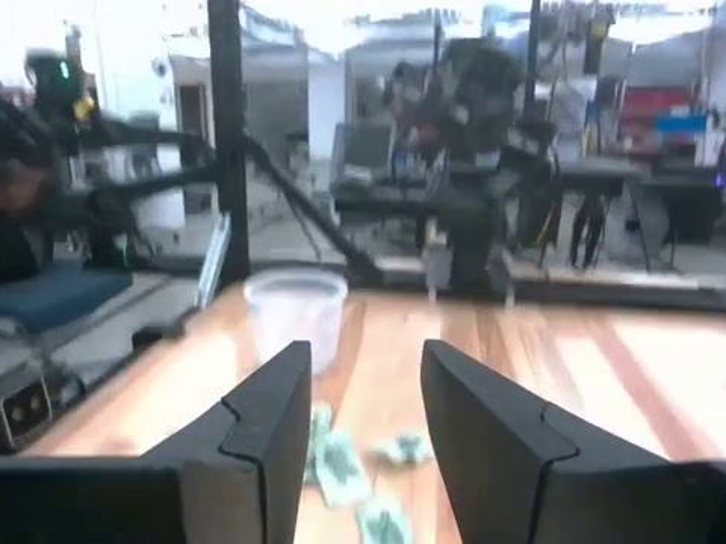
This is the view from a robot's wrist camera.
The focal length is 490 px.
Judging from the image, how far is the spot at pixel (377, 455) from the spot at pixel (646, 91)? Use meters. Digits only. Answer: 3.750
In terms of depth, which comes first from the camera: the spot at pixel (268, 219) or the spot at pixel (377, 455)? Answer: spot at pixel (377, 455)
Please determine how far apart the spot at pixel (661, 92) and the spot at pixel (501, 192) are. Use meters. Digits only. Answer: 3.392
Which one is less deep in the scene, the spot at pixel (525, 505) or the spot at pixel (646, 91)? Answer: spot at pixel (525, 505)
Going by depth from the camera, is the spot at pixel (530, 443) the nearer one relative to the spot at pixel (661, 92)? Reply YES or NO. Answer: YES
From the camera, how far is the spot at pixel (501, 192)? Use meters. Digits only. Answer: 0.664
Quick check: how far is the spot at pixel (530, 443) from the spot at pixel (525, 505)? Use meters. Digits only. Answer: 0.008
